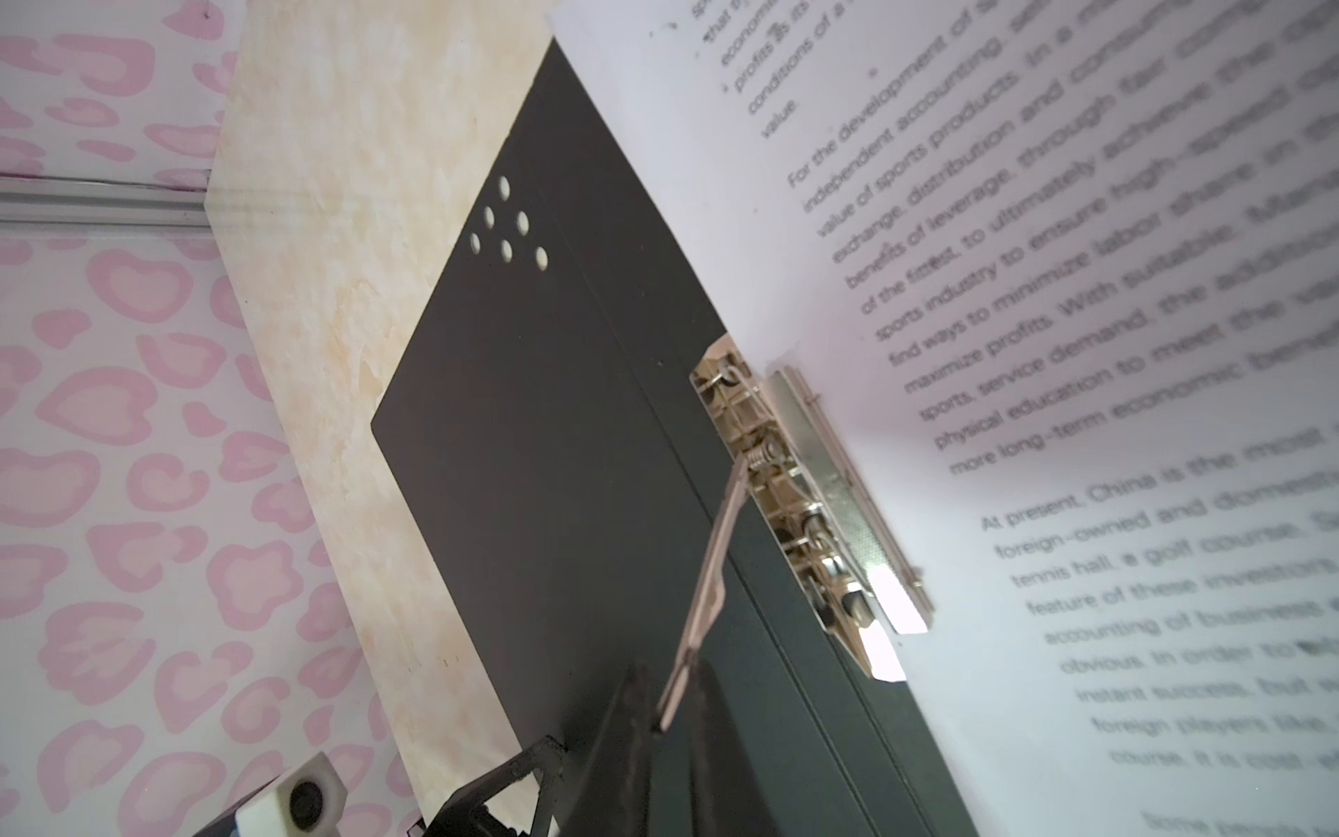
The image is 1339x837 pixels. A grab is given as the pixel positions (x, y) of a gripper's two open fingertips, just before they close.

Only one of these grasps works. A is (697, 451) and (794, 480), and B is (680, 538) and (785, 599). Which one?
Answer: B

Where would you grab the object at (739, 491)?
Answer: [[727, 647], [755, 430]]

